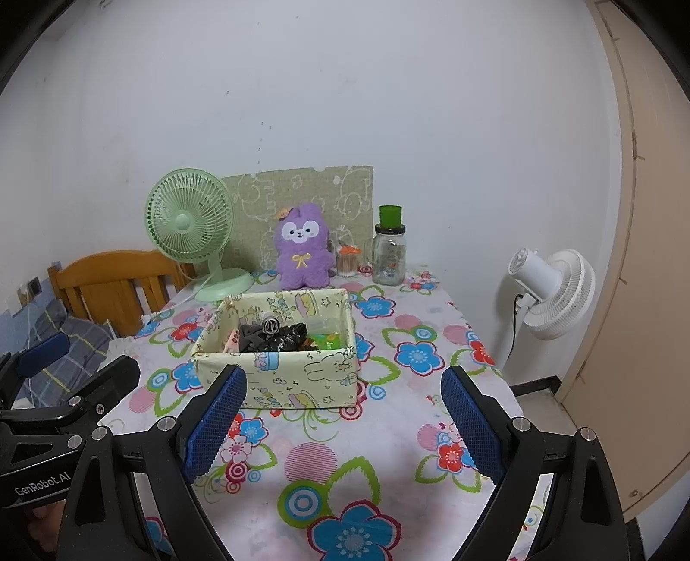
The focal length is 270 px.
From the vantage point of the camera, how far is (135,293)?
0.77m

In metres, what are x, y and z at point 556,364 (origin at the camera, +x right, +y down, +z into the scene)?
(1.100, 0.358, 1.010)

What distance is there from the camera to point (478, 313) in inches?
32.99

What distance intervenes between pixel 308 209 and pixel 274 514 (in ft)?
2.12

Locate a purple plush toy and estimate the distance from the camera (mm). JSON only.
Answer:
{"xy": [302, 248], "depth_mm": 616}

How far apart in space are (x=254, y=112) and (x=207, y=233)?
36.6cm

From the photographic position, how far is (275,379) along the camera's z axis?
0.931 ft

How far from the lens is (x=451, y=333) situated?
1.492 feet

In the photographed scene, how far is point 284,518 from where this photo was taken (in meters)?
0.19

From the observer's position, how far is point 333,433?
0.29 metres

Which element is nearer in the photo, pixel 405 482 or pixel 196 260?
pixel 405 482

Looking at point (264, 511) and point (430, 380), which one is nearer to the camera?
point (264, 511)

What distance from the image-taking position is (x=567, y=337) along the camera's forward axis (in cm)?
90.1

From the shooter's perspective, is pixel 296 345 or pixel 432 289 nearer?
pixel 296 345

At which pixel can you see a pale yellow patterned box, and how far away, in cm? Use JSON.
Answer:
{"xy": [276, 380], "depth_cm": 28.4}

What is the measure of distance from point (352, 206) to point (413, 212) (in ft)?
0.56

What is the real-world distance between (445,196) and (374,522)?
0.74 meters

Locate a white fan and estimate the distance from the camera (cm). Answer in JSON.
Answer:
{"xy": [548, 294], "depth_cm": 58.5}

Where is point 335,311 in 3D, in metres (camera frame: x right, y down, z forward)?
(-0.012, 0.025, 0.416)

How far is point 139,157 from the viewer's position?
57.1 centimetres
